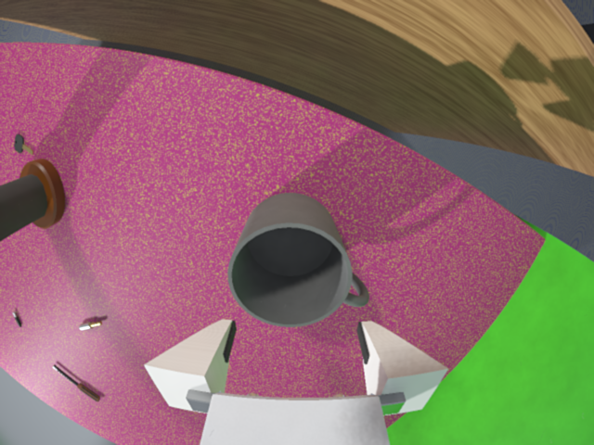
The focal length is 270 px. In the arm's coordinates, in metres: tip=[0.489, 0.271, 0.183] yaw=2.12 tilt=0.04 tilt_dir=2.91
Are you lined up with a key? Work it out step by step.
Key: at (20, 145)
Where the gripper would land: (294, 241)
Gap right in the picture: about -0.369 m
Gap up in the picture: about 0.131 m
Picture right, in the arm's axes = (cos(yaw), sin(yaw)) = (cos(2.12), sin(2.12)) = (-0.522, 0.853)
Picture up, in the arm's axes = (-sin(yaw), cos(yaw)) = (-0.853, -0.522)
Move = gap right * picture right + gap up * picture up = -0.369 * (-0.522, 0.853) + 0.131 * (-0.853, -0.522) = (0.081, -0.383) m
Target = tip + move = (0.489, 0.271) + (0.081, -0.383) = (0.570, -0.112) m
Distance to move = sqrt(0.081^2 + (-0.383)^2) = 0.391 m
Lined up (within 0.02 m)? 0.391 >= 0.02, so no
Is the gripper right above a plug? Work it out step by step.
Plug: at (89, 325)
Where the gripper would land: (294, 241)
Gap right in the picture: about -0.318 m
Gap up in the picture: about -0.150 m
Picture right, in the arm's axes = (cos(yaw), sin(yaw)) = (cos(2.12), sin(2.12)) = (-0.522, 0.853)
Picture up, in the arm's axes = (-sin(yaw), cos(yaw)) = (-0.853, -0.522)
Move = gap right * picture right + gap up * picture up = -0.318 * (-0.522, 0.853) + (-0.150) * (-0.853, -0.522) = (0.294, -0.193) m
Target = tip + move = (0.489, 0.271) + (0.294, -0.193) = (0.783, 0.078) m
Distance to move = sqrt(0.294^2 + (-0.193)^2) = 0.352 m
Lined up (within 0.02 m)? 0.352 >= 0.02, so no
